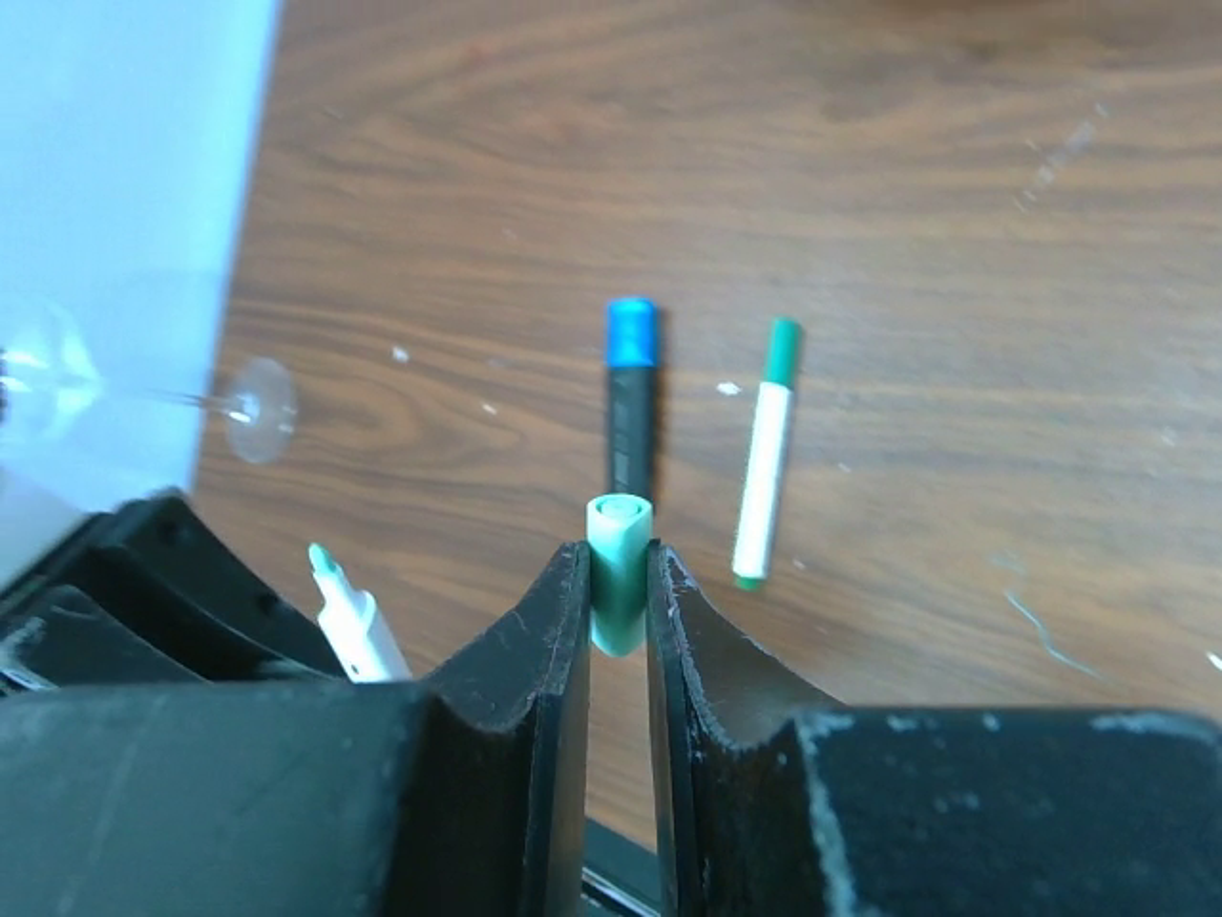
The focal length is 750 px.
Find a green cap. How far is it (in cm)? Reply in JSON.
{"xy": [783, 363], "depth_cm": 33.7}
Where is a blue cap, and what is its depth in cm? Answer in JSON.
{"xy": [631, 316], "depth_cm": 37.1}
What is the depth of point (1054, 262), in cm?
28.9
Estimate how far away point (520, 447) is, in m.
0.42
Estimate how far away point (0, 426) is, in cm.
42.8
